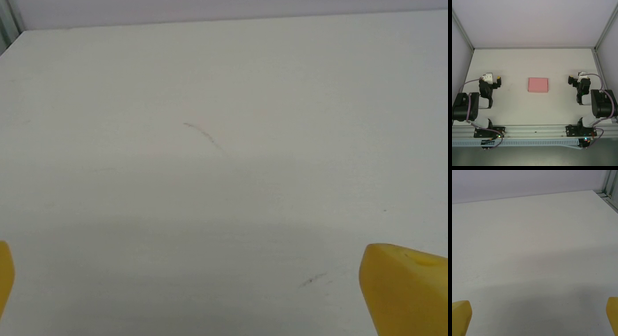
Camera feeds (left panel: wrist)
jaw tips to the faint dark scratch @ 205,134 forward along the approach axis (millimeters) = 165
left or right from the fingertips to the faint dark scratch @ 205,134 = right
